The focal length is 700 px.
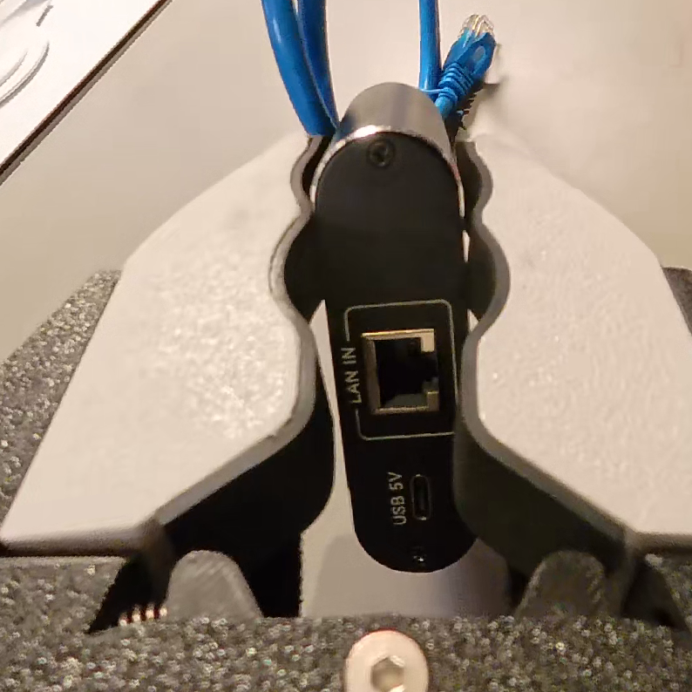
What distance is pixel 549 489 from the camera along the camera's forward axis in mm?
70

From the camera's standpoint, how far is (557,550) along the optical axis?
7.2 cm

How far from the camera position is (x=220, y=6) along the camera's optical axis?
1.135 ft

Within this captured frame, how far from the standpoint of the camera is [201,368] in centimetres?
8.2

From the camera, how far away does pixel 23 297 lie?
0.948 feet

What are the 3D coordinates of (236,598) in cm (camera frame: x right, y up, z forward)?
(-0.9, -1.9, 6.4)

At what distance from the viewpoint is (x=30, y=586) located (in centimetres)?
6.6

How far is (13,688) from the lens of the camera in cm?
5.7

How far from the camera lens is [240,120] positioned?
0.289 metres

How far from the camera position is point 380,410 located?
0.396 ft
